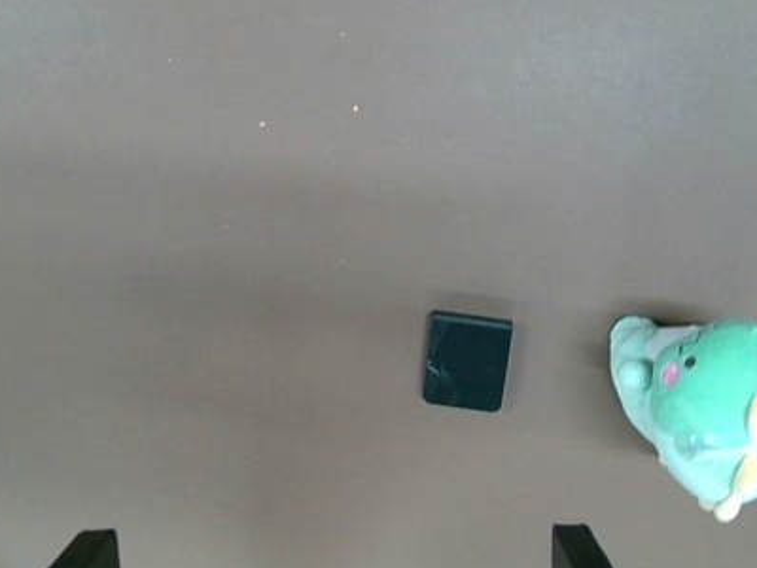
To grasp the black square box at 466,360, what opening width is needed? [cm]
7.0
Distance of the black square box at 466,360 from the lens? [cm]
64.7
